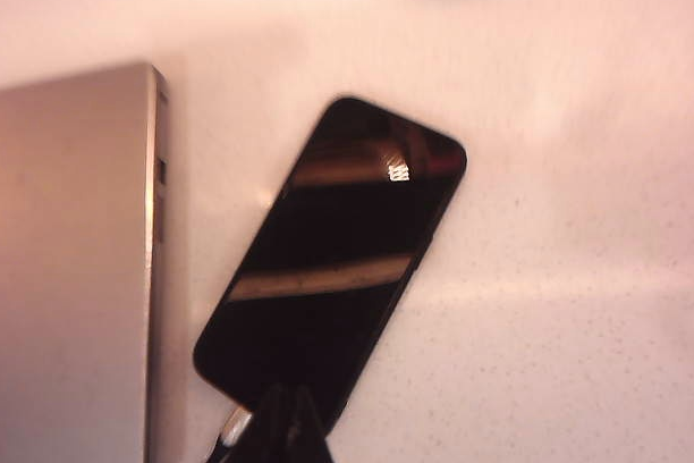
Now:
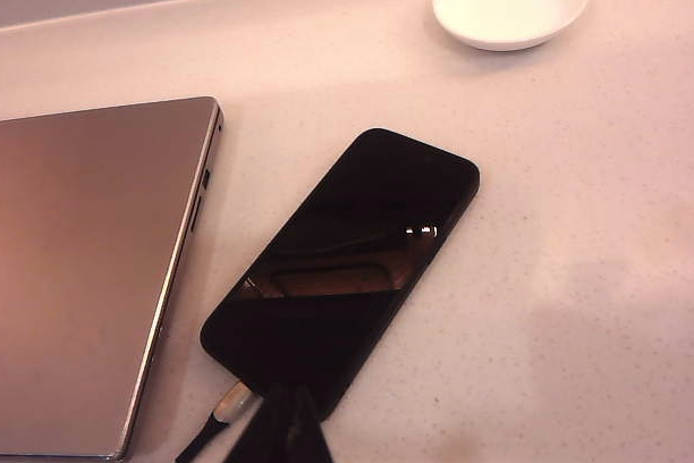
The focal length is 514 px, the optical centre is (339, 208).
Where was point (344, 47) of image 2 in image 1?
out of view
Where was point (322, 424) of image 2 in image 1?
[326, 439]
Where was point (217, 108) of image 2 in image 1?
[154, 74]
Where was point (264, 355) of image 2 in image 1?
[259, 381]
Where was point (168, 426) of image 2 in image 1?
[181, 445]
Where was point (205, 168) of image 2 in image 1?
[157, 159]
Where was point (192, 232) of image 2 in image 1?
[160, 242]
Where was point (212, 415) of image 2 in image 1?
[220, 439]
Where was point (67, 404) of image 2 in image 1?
[81, 446]
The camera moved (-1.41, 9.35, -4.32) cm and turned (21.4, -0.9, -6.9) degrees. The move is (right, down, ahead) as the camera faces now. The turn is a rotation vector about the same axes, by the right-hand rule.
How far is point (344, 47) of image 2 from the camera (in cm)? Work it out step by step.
Match in image 1: out of view, so can't triangulate
Depth by eye ≈ 39.0 cm
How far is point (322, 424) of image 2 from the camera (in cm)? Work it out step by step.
Match in image 1: (326, 439)
Lens distortion: small
Corrected for the turn = (326, 439) rotated by (-21.4, 0.9, 6.9) degrees = (281, 728)
Parallax in y = 728 - 424 = 304 px
Pixels from centre = 728 - 208 = 520 px
Depth = (focal length · move down - pixels from centre · move ahead) / parallax = (514 · 9.35 - 520 · (-4.32)) / 304 = (4805.9 - (-2246.4)) / 304 = 7052.3 / 304 = 23.2 cm
